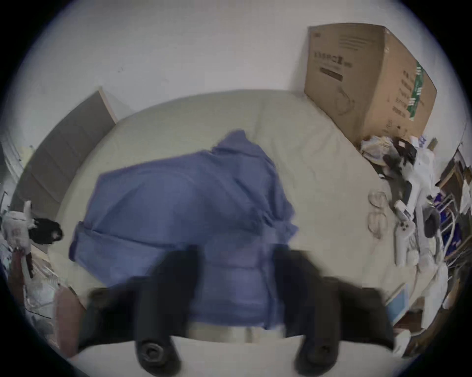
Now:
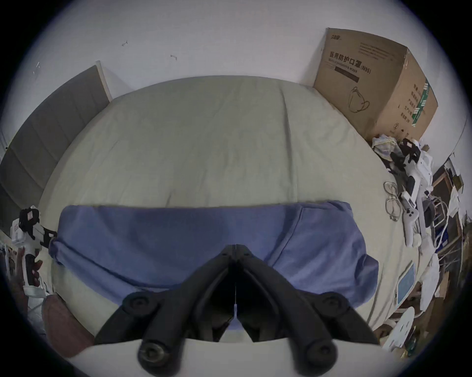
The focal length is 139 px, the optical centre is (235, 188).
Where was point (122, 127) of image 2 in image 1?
[122, 152]
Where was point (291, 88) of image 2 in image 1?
[276, 98]
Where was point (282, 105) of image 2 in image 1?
[258, 120]
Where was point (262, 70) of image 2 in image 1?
[250, 83]
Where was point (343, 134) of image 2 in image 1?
[322, 142]
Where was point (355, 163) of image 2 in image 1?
[330, 173]
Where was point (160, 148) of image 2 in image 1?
[146, 174]
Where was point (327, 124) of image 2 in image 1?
[305, 133]
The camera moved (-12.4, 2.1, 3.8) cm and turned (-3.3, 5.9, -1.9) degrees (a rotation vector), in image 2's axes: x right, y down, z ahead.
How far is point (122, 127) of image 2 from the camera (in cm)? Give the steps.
Same point in image 1: (122, 152)
Lens distortion: too large to triangulate
Estimated depth ≈ 35.5 cm
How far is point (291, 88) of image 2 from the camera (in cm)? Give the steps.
Same point in image 1: (276, 98)
Lens distortion: too large to triangulate
Estimated depth ≈ 58.8 cm
